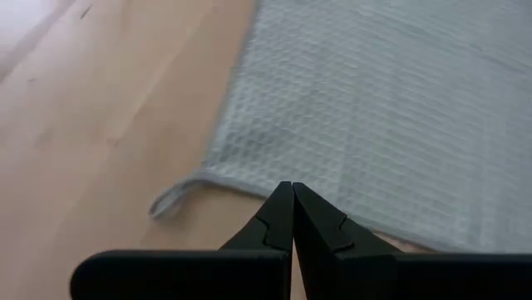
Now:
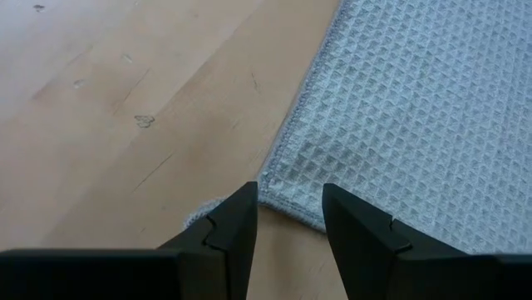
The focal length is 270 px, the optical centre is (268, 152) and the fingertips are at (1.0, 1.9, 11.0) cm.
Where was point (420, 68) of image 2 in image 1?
[317, 61]
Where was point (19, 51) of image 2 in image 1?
[18, 111]
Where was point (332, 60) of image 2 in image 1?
[245, 70]
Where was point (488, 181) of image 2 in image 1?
[385, 136]
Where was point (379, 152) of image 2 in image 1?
[291, 130]
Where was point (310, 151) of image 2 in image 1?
[234, 139]
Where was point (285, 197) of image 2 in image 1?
[220, 174]
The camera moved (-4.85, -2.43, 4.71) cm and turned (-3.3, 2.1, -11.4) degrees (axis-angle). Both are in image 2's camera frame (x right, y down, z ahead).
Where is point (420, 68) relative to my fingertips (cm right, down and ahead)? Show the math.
In image 1: (317, 61)
Lens distortion: small
Corrected for the turn = (317, 61) rotated by (3.3, -2.1, 11.4) degrees = (327, 55)
Parallax in x = 327 - 420 = -93 px
Pixels from centre = 327 - 268 = 59 px
Depth = (focal length · move right - pixels from centre · move ahead) / parallax = (270 · (-4.85) - 59 · 4.71) / (-93) = (-1309.5 - 277.89) / (-93) = -1587.39 / (-93) = 17.1 cm
Right of the camera = (x - centre x) · depth / focal length = (420 - 268) · 17.1 / 270 = 9.6 cm
Down from the camera = (y - centre y) · depth / focal length = (68 - 152) · 17.1 / 270 = -5.3 cm
Offset = (right, down, depth) - fingertips = (9.6, -5.3, 17.1) - (1.0, 1.9, 11.0) = (8.6, -7.2, 6.1) cm
Is that point where the fingertips would close? no
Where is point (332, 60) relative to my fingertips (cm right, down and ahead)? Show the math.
In image 1: (245, 70)
Lens distortion: small
Corrected for the turn = (245, 70) rotated by (3.3, -2.1, 11.4) degrees = (253, 49)
Parallax in x = 253 - 332 = -79 px
Pixels from centre = 253 - 268 = -15 px
Depth = (focal length · move right - pixels from centre · move ahead) / parallax = (270 · (-4.85) - (-15) · 4.71) / (-79) = (-1309.5 - (-70.65)) / (-79) = -1238.85 / (-79) = 15.7 cm
Right of the camera = (x - centre x) · depth / focal length = (332 - 268) · 15.7 / 270 = 3.7 cm
Down from the camera = (y - centre y) · depth / focal length = (60 - 152) · 15.7 / 270 = -5.3 cm
Offset = (right, down, depth) - fingertips = (3.7, -5.3, 15.7) - (1.0, 1.9, 11.0) = (2.7, -7.2, 4.7) cm
Is that point where the fingertips would close? no
